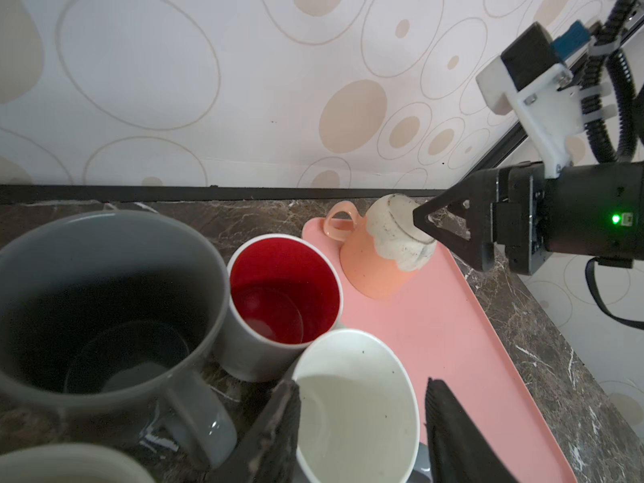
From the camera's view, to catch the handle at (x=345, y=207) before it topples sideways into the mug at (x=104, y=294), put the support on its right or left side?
left
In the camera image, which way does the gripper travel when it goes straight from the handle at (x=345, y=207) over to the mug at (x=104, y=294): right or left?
left
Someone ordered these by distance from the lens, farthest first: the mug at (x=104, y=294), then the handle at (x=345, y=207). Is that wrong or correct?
wrong
